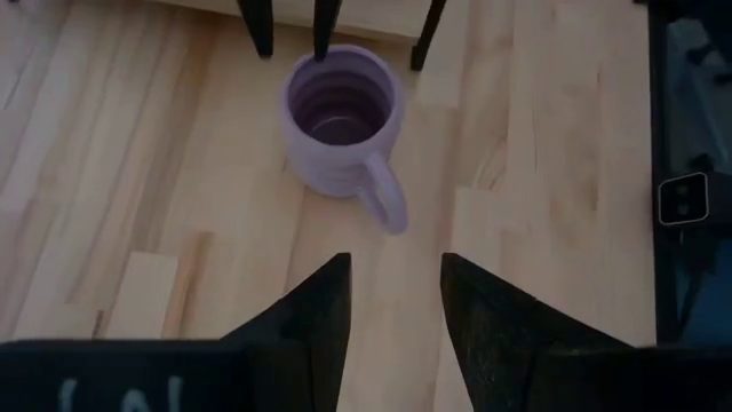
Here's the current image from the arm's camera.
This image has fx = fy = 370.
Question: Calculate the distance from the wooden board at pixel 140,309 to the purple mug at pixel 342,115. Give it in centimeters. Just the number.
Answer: 23.3

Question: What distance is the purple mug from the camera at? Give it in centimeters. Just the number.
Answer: 30.9

